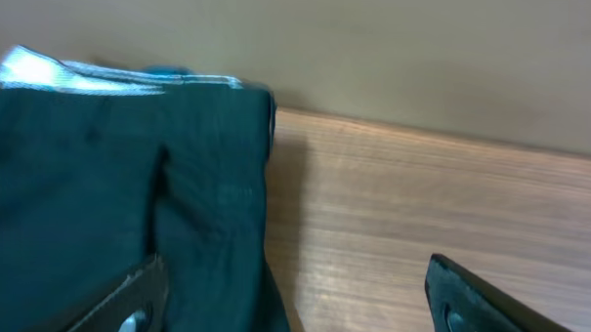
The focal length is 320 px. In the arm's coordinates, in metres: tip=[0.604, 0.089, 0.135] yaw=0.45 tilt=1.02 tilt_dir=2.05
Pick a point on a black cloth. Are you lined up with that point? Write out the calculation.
Black cloth: at (126, 173)
Going straight down, the gripper lands at: (305, 318)
Offset right in the picture ~ -0.110 m
Offset up in the picture ~ 0.072 m
Picture right, in the arm's axes = (cos(yaw), sin(yaw)) = (cos(0.45), sin(0.45)) = (0.900, 0.435)
Picture up, in the arm's axes = (-sin(yaw), cos(yaw)) = (-0.435, 0.900)
Move = offset right * picture right + offset up * picture up = -0.110 * (0.900, 0.435) + 0.072 * (-0.435, 0.900) = (-0.130, 0.017) m
Target = tip + move = (0.604, 0.089) + (-0.130, 0.017) = (0.474, 0.106) m
Distance to move = sqrt((-0.130)**2 + 0.017**2) = 0.131 m
Lined up (within 0.02 m)? 0.131 >= 0.02, so no
